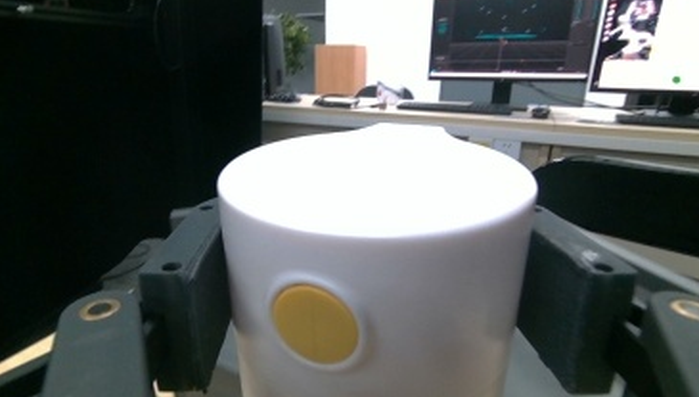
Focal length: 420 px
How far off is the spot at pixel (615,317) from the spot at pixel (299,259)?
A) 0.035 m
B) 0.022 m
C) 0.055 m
C
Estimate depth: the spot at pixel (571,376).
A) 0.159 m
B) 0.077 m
B
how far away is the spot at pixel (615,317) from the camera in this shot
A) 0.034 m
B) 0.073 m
B
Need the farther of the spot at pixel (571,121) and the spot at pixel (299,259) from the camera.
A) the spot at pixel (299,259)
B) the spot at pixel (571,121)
B
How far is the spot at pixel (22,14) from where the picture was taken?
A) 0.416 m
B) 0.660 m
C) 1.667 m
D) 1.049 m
D
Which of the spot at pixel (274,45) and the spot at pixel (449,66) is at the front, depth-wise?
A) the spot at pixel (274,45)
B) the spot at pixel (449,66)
B
